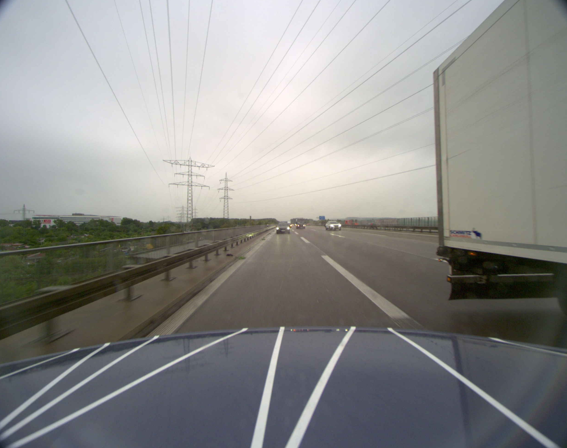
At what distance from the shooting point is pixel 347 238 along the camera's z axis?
67.6ft

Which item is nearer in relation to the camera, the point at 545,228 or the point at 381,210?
the point at 545,228

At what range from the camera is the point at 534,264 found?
211 cm

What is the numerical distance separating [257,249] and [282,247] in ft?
7.75

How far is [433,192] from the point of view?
3.46 m

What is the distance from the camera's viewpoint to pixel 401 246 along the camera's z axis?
4504 mm

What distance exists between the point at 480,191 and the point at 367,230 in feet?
111

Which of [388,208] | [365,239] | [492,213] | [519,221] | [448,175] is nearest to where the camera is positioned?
[519,221]

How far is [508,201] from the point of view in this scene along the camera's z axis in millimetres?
2345

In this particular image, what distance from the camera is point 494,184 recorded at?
2477 millimetres

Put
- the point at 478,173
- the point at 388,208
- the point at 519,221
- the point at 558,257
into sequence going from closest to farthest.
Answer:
1. the point at 558,257
2. the point at 519,221
3. the point at 478,173
4. the point at 388,208

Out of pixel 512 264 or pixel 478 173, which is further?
pixel 478 173

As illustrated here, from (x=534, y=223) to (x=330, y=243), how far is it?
13886 millimetres

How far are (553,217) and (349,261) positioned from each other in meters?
7.10

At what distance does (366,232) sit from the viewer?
30.4 m

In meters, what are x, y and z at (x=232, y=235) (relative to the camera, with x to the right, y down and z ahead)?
(-3.84, 0.85, 15.64)

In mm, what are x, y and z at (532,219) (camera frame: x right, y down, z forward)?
(2509, -47, 2133)

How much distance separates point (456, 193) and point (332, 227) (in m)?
34.1

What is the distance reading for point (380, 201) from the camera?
5.17 m

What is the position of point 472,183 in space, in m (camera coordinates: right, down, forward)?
(2.47, -0.53, 2.75)

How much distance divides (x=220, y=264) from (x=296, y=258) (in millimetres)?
3618

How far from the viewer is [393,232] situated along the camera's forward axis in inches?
190
